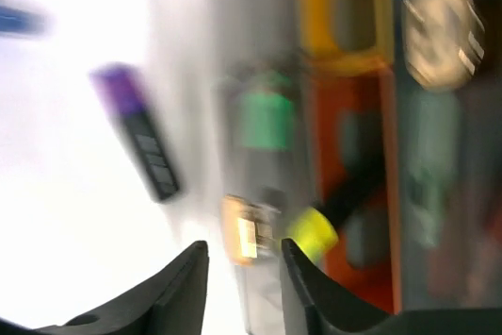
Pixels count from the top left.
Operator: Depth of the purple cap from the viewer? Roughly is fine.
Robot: About 27 centimeters
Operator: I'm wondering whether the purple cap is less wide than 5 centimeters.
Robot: Yes
